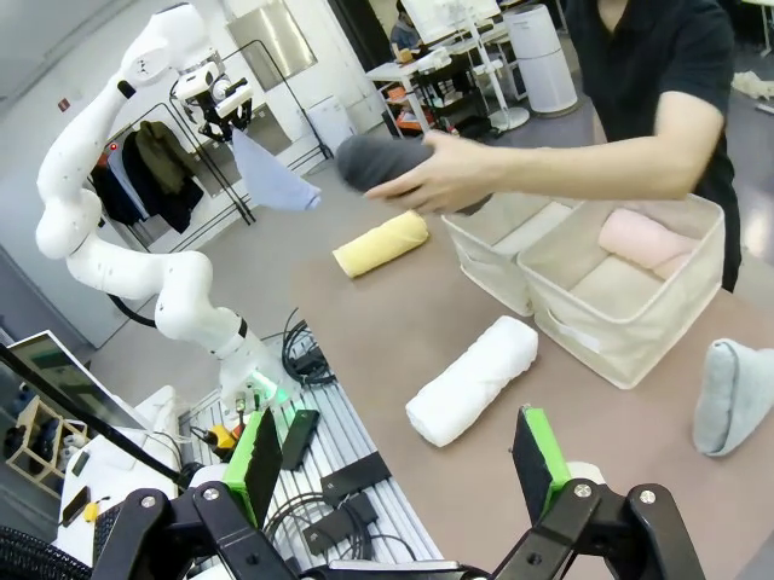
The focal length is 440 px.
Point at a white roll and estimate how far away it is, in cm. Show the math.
Location: (450, 404)
Endpoints: (419, 432), (532, 329)
Span in pixels = √((532 - 419)² + (432 - 329)²) = 153 px
True span ≈ 22.2 cm
Depth = focal length × true span / span in pixels = 440 × 22.2 / 153 = 63.8 cm
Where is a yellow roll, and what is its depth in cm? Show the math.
Location: (404, 232)
Endpoints: (342, 266), (425, 222)
Span in pixels = √((425 - 342)² + (266 - 222)²) = 94 px
True span ≈ 21.1 cm
Depth = focal length × true span / span in pixels = 440 × 21.1 / 94 = 98.8 cm
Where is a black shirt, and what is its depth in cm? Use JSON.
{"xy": [668, 45], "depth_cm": 47.4}
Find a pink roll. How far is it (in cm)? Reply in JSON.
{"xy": [630, 235], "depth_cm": 65.7}
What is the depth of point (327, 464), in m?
0.86
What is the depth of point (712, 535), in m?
0.36
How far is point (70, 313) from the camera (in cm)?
355.8
